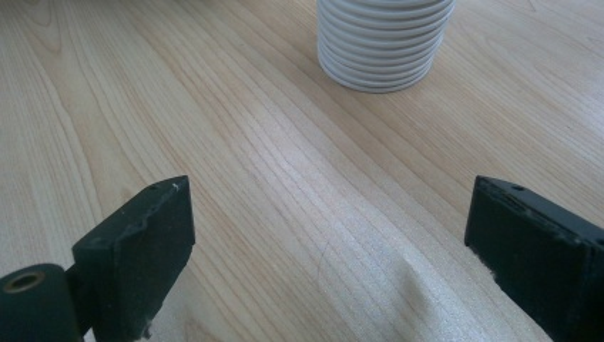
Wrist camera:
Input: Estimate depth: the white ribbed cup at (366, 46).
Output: 15.6 cm
